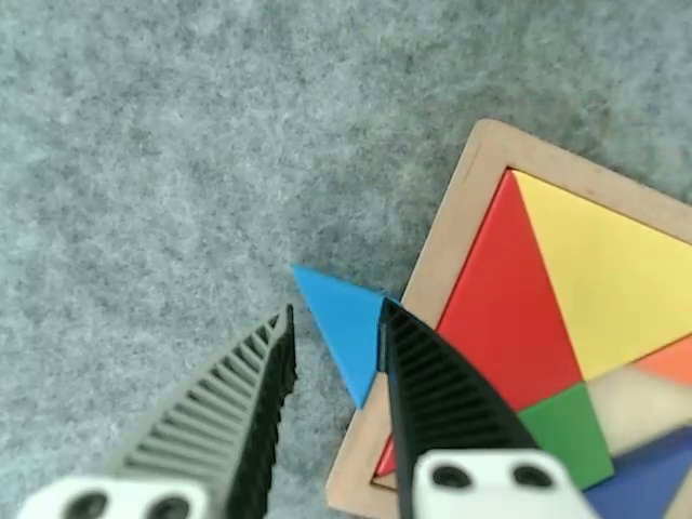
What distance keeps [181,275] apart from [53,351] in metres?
0.043

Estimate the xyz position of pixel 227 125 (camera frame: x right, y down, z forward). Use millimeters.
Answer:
(-32, -37, 133)

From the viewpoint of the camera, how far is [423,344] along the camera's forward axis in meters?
0.105

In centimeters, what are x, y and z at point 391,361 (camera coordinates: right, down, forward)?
(1.0, 2.1, 10.2)

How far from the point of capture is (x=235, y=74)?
0.131 metres

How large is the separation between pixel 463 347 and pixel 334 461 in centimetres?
5.3

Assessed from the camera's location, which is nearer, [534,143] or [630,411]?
[534,143]

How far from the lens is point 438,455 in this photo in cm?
7.5

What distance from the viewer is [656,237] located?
5.44 inches

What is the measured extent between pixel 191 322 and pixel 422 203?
75mm

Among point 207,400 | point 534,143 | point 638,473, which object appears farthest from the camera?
point 638,473

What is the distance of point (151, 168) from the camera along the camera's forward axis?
13.3 centimetres

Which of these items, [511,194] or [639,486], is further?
[639,486]

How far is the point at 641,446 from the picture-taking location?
0.158 metres

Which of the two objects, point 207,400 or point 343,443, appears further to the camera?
point 343,443

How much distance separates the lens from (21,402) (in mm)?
141

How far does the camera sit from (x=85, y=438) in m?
0.144

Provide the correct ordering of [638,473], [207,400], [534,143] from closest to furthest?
1. [207,400]
2. [534,143]
3. [638,473]

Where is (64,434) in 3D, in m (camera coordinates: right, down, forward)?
(-0.082, 0.051, 0.144)

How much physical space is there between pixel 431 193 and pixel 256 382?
0.075m

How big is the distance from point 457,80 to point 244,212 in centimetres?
7.0

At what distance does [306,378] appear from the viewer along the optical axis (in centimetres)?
14.7

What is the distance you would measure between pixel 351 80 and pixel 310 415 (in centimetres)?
9.8
